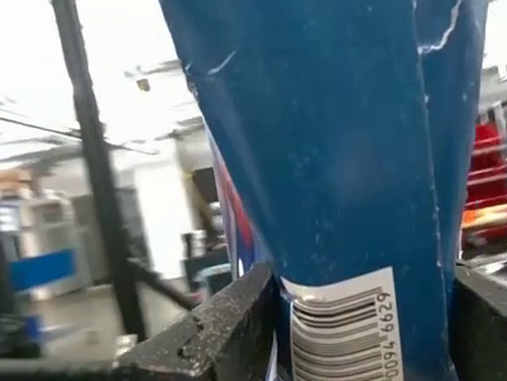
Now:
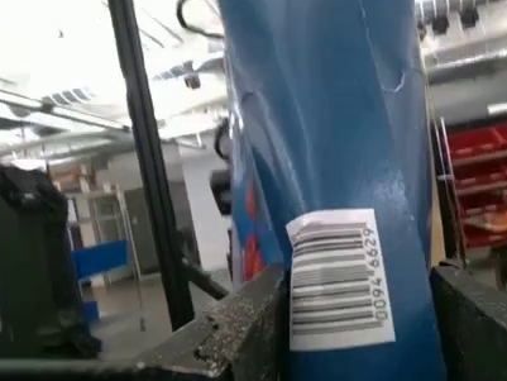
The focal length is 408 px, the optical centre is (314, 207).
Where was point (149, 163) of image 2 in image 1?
[97, 165]
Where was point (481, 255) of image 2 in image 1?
hidden
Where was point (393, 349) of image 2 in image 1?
moved
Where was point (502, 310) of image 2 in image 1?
on the gripper
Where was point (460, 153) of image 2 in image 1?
hidden
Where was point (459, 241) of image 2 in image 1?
hidden
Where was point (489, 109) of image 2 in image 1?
hidden
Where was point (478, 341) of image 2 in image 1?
on the gripper
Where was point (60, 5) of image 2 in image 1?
out of view
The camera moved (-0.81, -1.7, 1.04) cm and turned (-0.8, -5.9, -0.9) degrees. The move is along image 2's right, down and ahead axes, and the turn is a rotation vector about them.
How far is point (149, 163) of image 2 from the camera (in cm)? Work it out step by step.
Match in image 1: (97, 165)
Lens distortion: small
Without the rotation = (97, 165) rotated by (0.8, 5.9, 0.9) degrees = (149, 158)
Shift in y = 158 - 163 = -5 px, too small to triangulate
Depth by eye ≈ 73.3 cm
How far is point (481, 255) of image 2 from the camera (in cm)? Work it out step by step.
Match in image 1: hidden, so can't triangulate
Depth by eye ≈ 347.8 cm
